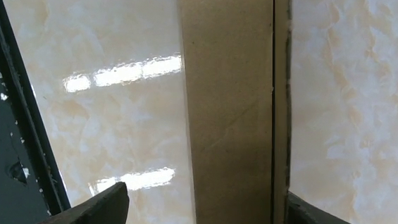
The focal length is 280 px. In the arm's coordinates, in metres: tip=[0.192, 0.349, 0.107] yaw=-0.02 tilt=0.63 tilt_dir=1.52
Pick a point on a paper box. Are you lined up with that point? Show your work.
Paper box: at (232, 156)
Spot straight below the gripper: (196, 188)
Error right in the image ≈ 0.011 m
Error up in the image ≈ 0.031 m
Image right, in the arm's axes = (cos(yaw), sin(yaw)) = (cos(-0.02), sin(-0.02)) = (1.000, -0.020)
Image up, in the arm's axes = (-sin(yaw), cos(yaw)) = (0.020, 1.000)
Move = error right · image right + error up · image up = 0.011 · (1.000, -0.020) + 0.031 · (0.020, 1.000) = (0.012, 0.031) m
Target = tip + move = (0.192, 0.349) + (0.012, 0.031) = (0.204, 0.380) m
Length of the move = √(0.012² + 0.031²) = 0.033 m
Lined up (within 0.02 m)? 0.033 ≥ 0.02, so no
